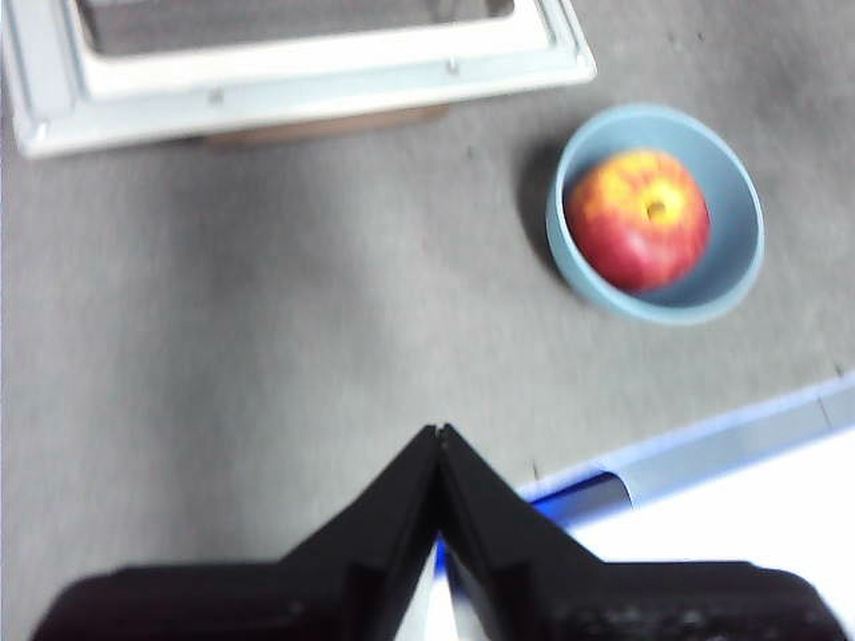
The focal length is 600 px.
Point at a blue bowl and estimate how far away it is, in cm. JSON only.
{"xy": [719, 281], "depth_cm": 32.3}
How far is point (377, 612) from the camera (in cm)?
7.0
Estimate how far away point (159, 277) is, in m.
0.303
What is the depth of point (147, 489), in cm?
28.0
